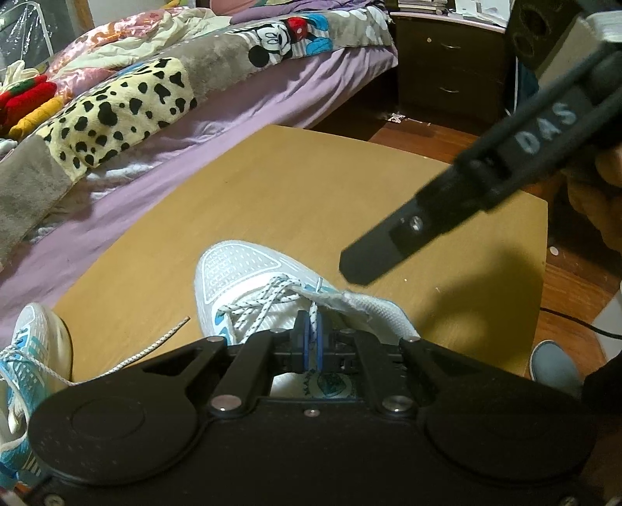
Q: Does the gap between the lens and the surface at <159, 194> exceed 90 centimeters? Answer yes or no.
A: No.
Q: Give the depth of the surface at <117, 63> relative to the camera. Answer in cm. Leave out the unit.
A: 84.0
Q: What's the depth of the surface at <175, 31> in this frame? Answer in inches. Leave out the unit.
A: 37.5
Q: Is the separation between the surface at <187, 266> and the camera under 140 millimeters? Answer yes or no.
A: No.
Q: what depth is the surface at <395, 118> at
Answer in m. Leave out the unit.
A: 1.145
